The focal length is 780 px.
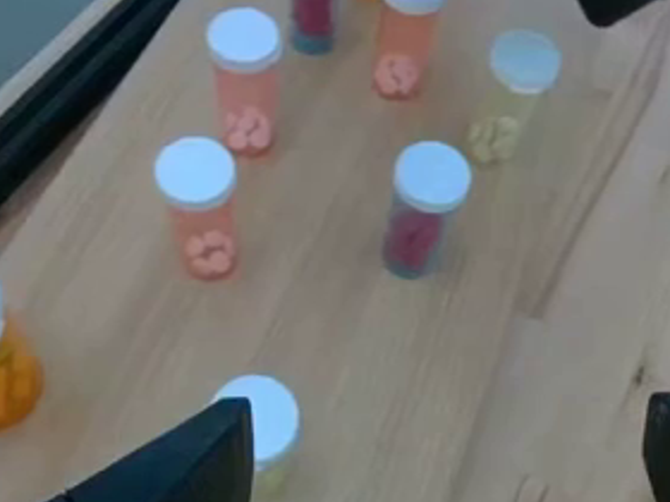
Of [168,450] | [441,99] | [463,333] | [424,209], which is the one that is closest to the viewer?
[168,450]

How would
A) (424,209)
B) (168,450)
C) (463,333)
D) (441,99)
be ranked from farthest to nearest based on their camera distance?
(441,99) → (463,333) → (424,209) → (168,450)

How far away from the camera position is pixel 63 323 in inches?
11.83

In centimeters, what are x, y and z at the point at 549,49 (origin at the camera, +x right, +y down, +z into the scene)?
(8.4, -7.8, 30.2)

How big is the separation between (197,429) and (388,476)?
0.655 feet

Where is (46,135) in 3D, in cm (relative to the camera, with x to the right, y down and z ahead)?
(-13.8, -5.5, 38.5)

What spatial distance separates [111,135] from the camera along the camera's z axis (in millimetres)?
343

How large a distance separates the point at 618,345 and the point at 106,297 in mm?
233

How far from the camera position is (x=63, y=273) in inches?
12.22

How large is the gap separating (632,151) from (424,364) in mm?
200

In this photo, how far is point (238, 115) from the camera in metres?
0.327

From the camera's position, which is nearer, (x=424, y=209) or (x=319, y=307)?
(x=424, y=209)

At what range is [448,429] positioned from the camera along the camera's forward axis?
0.291m

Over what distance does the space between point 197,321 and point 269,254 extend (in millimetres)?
41

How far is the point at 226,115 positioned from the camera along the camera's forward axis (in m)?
0.329

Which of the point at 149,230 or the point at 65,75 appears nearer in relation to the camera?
the point at 149,230

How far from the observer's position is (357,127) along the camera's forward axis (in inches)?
13.98

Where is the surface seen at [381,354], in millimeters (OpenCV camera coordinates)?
(19, 41, 303)

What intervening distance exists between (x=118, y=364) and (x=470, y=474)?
0.153m

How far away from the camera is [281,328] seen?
30.5cm

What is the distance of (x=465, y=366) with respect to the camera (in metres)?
0.303

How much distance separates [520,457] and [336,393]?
0.097 meters

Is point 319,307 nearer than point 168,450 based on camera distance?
No
